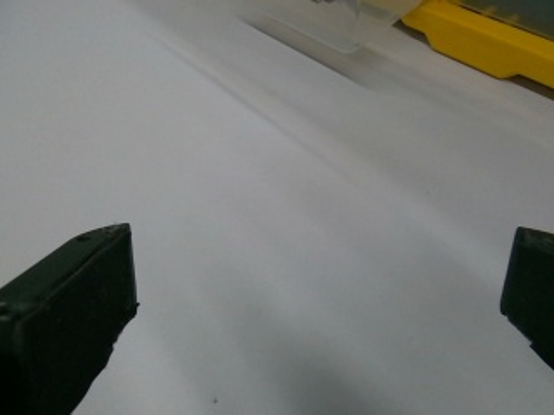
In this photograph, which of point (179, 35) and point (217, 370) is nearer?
point (217, 370)

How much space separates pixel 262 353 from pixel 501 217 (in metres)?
0.125

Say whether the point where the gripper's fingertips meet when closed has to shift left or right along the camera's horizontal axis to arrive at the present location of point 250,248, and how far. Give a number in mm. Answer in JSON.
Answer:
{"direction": "left", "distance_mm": 22}

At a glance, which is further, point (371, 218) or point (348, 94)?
point (348, 94)

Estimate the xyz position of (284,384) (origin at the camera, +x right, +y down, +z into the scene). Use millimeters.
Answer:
(3, 67, 142)

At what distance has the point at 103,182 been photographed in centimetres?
20.7

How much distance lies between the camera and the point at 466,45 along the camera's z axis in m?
0.231

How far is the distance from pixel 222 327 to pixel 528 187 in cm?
15.8

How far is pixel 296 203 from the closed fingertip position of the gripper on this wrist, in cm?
7.6

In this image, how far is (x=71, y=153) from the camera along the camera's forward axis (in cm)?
22.3

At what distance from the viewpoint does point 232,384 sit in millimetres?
143

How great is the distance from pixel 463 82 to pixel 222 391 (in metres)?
0.218

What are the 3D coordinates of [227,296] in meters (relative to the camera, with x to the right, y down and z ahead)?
(-0.021, 0.039, 0.164)

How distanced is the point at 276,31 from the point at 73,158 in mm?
165

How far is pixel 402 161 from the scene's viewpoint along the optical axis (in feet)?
0.645

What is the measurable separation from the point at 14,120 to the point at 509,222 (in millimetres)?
294

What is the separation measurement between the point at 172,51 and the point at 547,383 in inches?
11.21

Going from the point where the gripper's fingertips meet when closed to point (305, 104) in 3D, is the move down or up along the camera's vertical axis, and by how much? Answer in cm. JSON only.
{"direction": "up", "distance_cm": 6.9}

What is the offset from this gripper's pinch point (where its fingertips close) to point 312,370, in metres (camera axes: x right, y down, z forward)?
(0.004, 0.056, 0.031)

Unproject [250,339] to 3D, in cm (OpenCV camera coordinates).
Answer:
(-1.1, 5.4, 15.2)

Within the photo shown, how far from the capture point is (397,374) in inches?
5.51

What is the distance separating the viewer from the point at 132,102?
0.244 metres

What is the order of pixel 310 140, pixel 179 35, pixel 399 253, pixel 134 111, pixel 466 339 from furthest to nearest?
1. pixel 179 35
2. pixel 134 111
3. pixel 310 140
4. pixel 399 253
5. pixel 466 339

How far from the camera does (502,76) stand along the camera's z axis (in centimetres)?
22.6

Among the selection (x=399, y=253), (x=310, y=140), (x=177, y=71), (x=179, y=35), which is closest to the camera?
(x=399, y=253)

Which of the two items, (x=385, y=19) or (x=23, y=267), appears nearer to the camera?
(x=23, y=267)

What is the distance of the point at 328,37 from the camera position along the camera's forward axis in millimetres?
214
